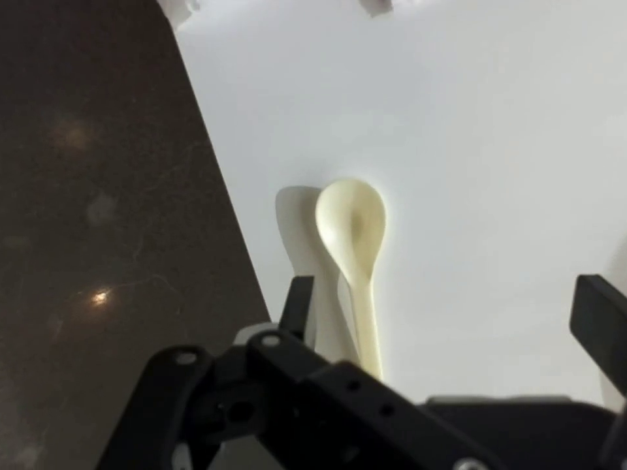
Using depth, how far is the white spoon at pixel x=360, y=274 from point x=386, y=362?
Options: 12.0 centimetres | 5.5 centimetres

5.5 centimetres

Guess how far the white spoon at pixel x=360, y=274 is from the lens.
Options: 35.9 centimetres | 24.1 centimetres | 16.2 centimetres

24.1 centimetres

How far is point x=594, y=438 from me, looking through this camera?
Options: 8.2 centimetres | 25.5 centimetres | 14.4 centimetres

8.2 centimetres

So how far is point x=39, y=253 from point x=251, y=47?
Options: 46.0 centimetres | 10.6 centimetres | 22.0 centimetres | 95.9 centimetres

95.9 centimetres

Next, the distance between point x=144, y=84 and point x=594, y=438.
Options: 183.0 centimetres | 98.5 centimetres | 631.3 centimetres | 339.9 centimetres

98.5 centimetres

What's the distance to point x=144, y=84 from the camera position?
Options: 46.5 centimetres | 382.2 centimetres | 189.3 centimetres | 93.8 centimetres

93.8 centimetres

